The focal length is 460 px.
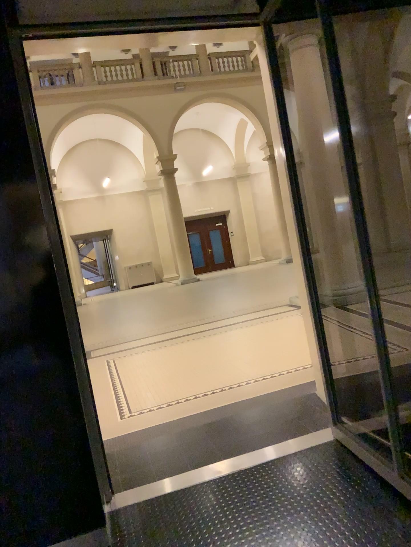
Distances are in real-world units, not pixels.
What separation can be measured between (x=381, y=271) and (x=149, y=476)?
170 cm

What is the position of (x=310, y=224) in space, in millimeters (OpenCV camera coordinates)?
(637, -260, 2742)

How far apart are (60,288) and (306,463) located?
161 centimetres

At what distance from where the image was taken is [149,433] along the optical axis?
3.20m

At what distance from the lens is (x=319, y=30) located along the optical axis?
6.56 feet

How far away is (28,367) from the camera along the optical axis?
1.99 m

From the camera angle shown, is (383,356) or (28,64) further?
(28,64)

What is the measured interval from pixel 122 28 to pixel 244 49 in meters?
0.99

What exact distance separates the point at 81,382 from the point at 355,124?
1.77 m

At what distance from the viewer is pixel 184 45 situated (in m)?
2.92

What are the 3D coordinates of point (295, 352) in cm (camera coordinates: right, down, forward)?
(92, 86, 459)

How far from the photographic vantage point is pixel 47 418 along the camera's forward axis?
2.00 m

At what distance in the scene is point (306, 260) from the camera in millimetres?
2748

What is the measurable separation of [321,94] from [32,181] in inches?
59.3

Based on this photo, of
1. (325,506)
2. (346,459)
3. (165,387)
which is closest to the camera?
(325,506)

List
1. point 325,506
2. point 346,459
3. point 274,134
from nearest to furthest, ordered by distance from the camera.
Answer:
point 325,506 → point 346,459 → point 274,134

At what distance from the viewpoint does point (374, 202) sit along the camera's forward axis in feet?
6.75

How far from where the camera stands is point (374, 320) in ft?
6.59

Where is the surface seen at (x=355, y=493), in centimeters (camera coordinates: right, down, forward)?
(72, 108, 217)

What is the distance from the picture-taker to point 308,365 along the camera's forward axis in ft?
13.5

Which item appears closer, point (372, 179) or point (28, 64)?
point (372, 179)

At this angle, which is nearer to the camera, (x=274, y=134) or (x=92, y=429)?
(x=92, y=429)

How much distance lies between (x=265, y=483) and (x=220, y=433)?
710mm
